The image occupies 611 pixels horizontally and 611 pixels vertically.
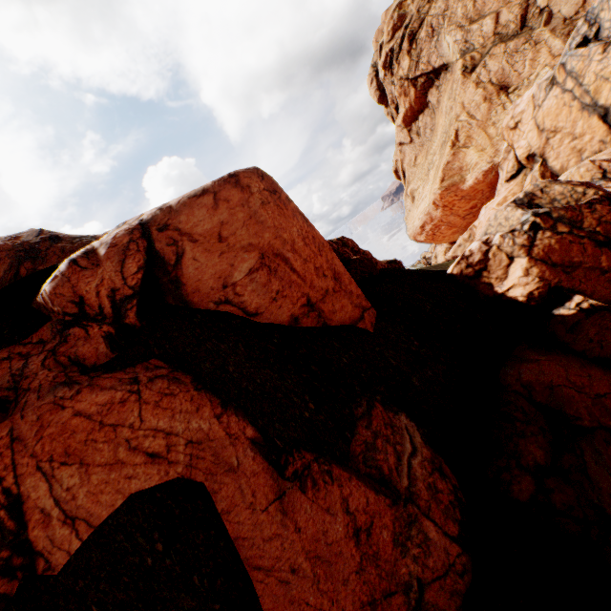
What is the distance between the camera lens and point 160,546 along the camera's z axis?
4309 millimetres

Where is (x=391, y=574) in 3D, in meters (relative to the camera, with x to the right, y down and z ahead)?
(1.25, 3.89, 4.42)

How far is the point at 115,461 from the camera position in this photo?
4695 millimetres

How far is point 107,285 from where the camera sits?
6062mm

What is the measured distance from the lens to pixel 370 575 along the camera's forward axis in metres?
4.33

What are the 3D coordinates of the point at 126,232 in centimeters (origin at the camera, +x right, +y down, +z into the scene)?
(-386, -158, 659)

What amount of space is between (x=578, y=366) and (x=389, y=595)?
604 centimetres

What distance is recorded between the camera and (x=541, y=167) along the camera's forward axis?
1653 cm

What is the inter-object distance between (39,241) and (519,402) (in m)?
13.5

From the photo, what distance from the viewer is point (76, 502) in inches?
173

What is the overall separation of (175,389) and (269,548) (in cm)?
283

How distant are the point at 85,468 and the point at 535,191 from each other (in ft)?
44.1

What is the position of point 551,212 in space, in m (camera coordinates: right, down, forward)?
(7.00, -2.65, 8.70)

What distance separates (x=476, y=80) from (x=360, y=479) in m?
30.1

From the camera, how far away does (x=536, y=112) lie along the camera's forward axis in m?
16.6

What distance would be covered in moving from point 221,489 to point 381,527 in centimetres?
250

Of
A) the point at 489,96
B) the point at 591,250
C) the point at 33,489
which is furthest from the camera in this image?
the point at 489,96

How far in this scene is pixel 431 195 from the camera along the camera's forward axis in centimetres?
2770

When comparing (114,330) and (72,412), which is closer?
(72,412)

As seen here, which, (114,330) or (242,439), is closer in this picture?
(242,439)

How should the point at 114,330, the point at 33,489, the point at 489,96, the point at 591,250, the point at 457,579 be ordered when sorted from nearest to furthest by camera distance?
the point at 33,489 → the point at 457,579 → the point at 114,330 → the point at 591,250 → the point at 489,96

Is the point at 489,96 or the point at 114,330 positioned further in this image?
the point at 489,96

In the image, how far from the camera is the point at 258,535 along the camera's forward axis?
4.43m
